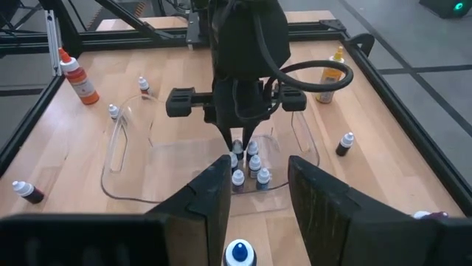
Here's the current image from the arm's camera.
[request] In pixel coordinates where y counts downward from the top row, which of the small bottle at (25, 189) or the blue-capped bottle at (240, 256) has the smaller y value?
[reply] the small bottle
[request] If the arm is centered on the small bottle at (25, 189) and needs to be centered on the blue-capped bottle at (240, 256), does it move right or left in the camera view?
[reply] right
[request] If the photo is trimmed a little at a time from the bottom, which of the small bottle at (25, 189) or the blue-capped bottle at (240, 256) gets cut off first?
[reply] the blue-capped bottle
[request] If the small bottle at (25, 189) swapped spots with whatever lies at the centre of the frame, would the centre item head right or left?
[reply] left
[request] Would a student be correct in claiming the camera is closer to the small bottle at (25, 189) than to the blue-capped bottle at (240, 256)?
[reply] no
